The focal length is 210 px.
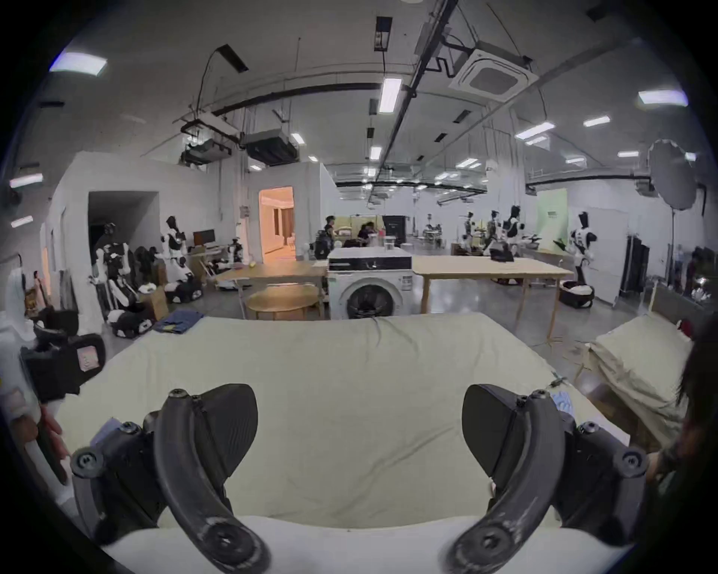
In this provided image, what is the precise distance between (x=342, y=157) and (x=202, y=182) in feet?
17.908

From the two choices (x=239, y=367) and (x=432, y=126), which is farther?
(x=432, y=126)

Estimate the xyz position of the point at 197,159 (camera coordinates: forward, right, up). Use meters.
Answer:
(3.912, -4.328, 3.422)

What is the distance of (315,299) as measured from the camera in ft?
6.056

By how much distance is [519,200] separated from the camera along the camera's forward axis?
489.4cm

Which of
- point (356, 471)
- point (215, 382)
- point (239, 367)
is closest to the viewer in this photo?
point (356, 471)

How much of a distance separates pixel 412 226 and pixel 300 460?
798.6 centimetres

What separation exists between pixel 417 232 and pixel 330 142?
5133 millimetres

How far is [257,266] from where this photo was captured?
1852 mm

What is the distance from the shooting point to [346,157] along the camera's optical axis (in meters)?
7.621

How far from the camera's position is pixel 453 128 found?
6393mm

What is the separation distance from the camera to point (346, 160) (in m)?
7.659

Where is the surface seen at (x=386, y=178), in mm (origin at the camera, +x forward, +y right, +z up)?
(7573, 1060, 4224)

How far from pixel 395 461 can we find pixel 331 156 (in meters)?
9.307

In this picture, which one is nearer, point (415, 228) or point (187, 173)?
point (187, 173)

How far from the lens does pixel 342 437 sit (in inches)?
17.02

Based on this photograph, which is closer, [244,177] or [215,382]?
[215,382]

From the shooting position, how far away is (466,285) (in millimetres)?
3896

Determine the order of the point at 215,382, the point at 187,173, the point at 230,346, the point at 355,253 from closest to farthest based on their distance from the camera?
the point at 215,382, the point at 230,346, the point at 355,253, the point at 187,173

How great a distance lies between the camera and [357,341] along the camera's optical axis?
34.85 inches

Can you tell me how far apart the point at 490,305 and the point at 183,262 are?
5078 mm

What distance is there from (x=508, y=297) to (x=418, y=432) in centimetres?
343.9

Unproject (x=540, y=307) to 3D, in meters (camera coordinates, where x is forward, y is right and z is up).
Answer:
(2.372, 2.661, -0.303)
